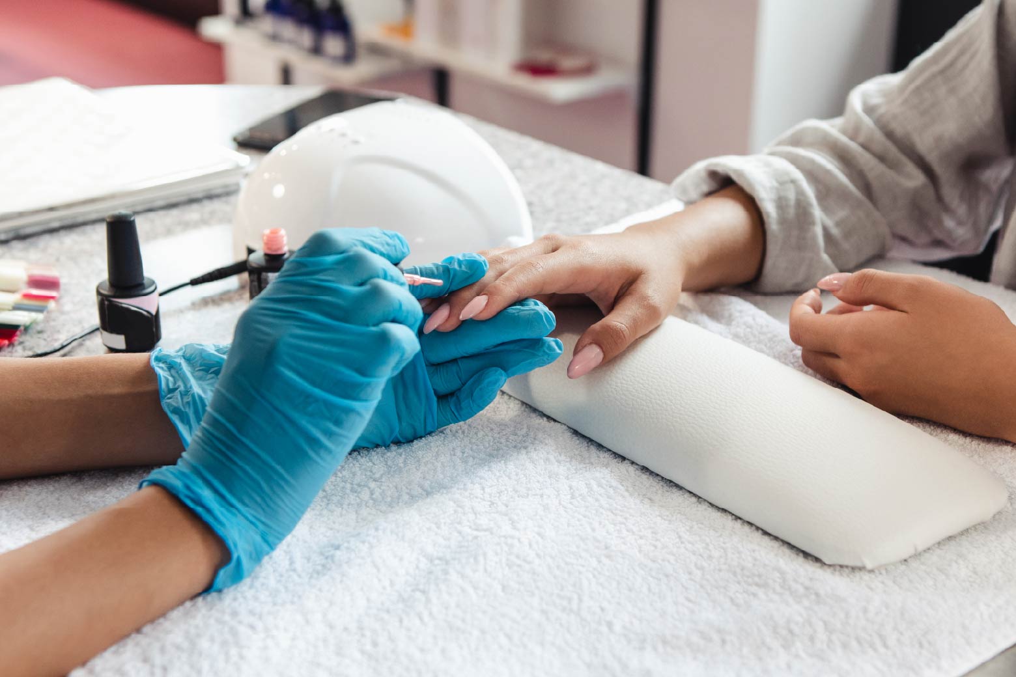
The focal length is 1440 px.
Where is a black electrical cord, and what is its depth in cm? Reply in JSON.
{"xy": [176, 288], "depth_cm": 91.0}
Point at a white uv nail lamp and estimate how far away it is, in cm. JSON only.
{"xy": [386, 183], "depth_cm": 86.8}
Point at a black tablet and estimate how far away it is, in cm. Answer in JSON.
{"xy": [304, 118], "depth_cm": 118.3}
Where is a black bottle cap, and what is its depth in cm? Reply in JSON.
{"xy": [123, 250], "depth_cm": 80.5}
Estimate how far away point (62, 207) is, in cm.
97.7
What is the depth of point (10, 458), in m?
0.729
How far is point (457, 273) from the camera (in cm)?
74.2
